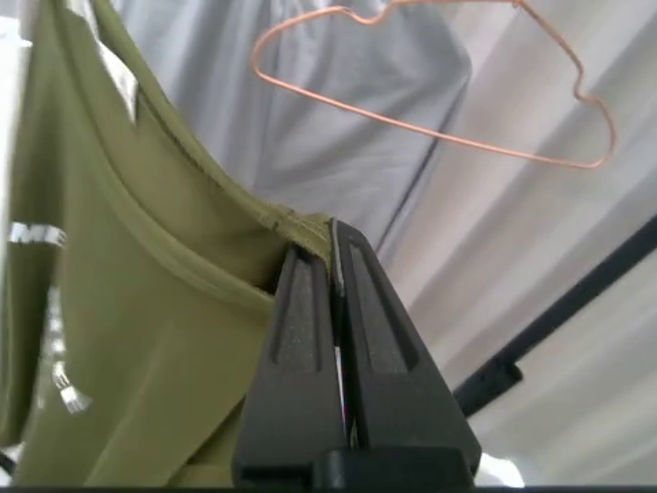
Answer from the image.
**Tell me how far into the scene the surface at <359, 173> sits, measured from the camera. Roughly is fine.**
About 0.67m.

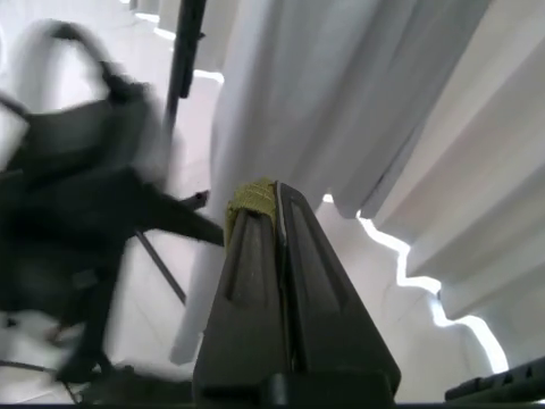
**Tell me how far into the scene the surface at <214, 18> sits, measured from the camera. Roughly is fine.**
About 1.46m.

